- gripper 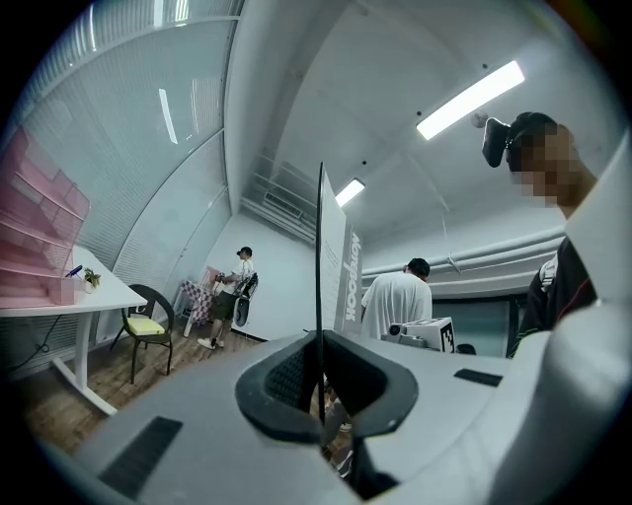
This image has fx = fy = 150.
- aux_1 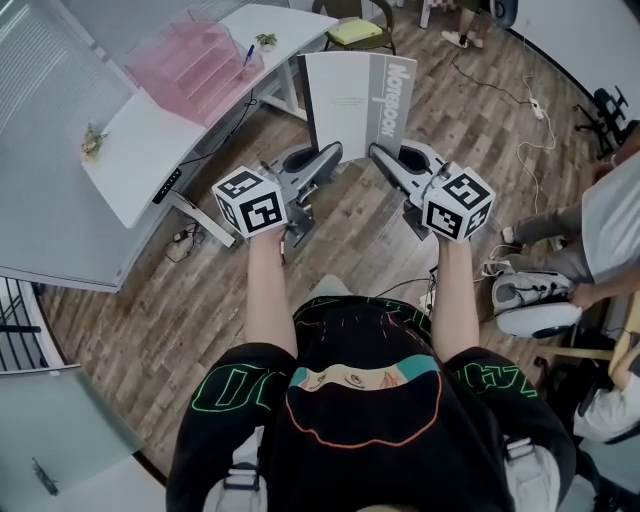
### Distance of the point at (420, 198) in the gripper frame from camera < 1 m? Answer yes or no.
no

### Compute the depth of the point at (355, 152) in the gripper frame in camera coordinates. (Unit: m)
About 2.01 m from the camera.

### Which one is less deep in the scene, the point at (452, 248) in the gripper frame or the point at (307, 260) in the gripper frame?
The point at (452, 248) in the gripper frame is in front.

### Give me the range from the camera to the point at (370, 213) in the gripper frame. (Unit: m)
Maybe 2.92 m.

